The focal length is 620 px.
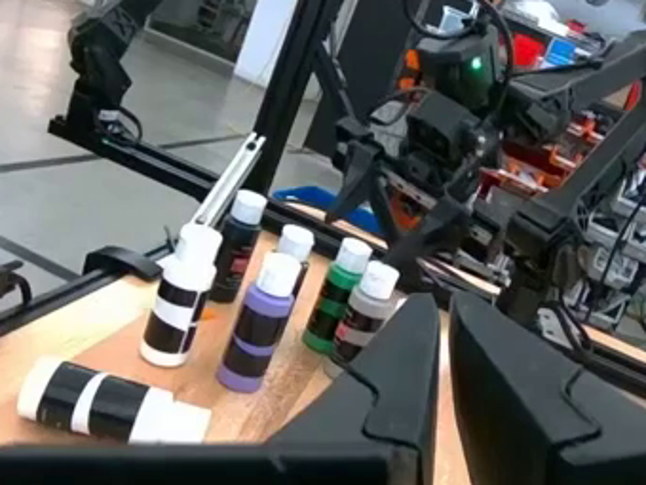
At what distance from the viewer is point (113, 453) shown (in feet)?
0.121

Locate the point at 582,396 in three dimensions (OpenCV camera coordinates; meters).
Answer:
(0.028, 0.017, 0.066)

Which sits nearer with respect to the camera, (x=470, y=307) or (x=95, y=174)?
(x=470, y=307)

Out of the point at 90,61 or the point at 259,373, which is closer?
the point at 259,373

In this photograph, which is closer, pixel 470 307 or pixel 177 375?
pixel 470 307

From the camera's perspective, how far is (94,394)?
1.148ft

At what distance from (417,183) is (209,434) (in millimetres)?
276

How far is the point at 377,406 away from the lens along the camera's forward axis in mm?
65

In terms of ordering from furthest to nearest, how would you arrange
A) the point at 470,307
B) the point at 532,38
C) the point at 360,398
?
the point at 532,38
the point at 470,307
the point at 360,398

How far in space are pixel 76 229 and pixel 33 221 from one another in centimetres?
15.2

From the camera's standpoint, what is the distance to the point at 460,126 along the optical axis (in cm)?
50.5

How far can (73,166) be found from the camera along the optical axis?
3.039 meters

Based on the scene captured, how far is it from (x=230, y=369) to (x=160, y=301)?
6.9cm

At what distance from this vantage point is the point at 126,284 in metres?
0.535

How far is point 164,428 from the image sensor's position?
35.6cm

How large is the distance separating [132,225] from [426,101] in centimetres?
234.8

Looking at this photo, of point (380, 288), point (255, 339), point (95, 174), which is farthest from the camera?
point (95, 174)

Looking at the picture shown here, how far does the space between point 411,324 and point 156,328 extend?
14.64 inches

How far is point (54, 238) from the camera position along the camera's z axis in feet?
7.671

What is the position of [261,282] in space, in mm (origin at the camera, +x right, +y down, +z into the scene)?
(-41, 27, 429)

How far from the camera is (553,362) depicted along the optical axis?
0.244ft

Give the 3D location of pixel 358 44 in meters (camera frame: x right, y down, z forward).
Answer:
(0.217, -1.197, 3.663)

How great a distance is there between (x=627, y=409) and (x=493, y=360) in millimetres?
18
